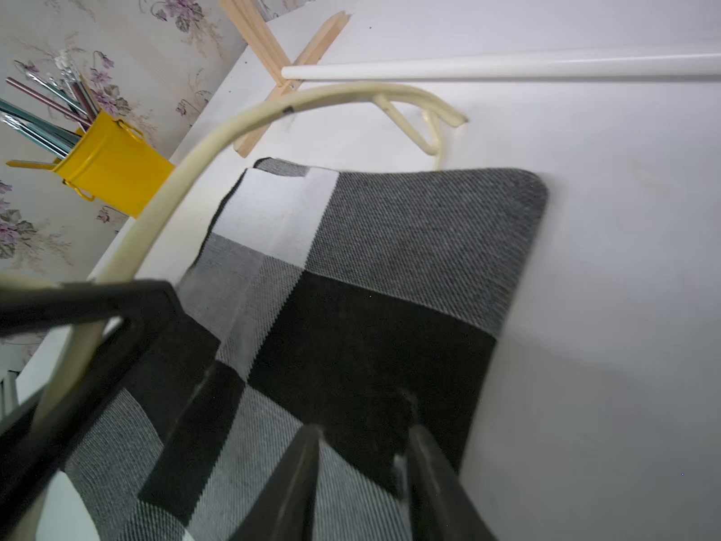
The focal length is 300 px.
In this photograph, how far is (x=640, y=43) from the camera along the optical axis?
182 mm

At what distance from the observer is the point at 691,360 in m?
0.113

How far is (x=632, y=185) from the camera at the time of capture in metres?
0.148

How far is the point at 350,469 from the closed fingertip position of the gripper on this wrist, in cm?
5.7

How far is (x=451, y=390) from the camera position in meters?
0.137

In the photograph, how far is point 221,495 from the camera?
0.166 m

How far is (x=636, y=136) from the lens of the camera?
158 mm

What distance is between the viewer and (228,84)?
1.782 ft

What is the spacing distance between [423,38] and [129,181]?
15.02 inches

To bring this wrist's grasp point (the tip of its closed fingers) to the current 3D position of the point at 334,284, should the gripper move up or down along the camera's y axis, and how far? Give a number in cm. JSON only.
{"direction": "up", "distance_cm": 4.3}

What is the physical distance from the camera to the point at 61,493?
266 millimetres

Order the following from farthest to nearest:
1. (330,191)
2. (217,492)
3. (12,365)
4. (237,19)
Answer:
(12,365), (237,19), (330,191), (217,492)

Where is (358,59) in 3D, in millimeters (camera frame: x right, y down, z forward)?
(-3, -224, 345)

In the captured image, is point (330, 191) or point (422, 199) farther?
point (330, 191)

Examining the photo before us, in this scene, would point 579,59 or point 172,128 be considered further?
point 172,128

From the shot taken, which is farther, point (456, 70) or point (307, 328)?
point (456, 70)

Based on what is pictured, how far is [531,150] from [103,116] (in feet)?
1.495

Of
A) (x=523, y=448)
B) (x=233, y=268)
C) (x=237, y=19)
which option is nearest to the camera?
(x=523, y=448)

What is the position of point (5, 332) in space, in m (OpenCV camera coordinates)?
(-0.086, 0.014, 0.072)

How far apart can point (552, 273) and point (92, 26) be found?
27.47 inches

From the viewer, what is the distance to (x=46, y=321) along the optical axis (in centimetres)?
7.8

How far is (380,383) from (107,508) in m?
0.227

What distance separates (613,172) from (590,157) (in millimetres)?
14

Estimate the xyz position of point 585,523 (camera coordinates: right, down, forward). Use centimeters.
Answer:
(8.1, 8.5, 11.0)

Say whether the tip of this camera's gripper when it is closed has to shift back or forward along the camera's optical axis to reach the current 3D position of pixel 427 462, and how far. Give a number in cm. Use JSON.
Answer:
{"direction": "back", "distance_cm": 1.8}

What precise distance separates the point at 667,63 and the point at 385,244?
16.4cm

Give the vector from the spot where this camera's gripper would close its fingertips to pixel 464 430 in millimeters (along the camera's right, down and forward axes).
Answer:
(47, 17, 42)
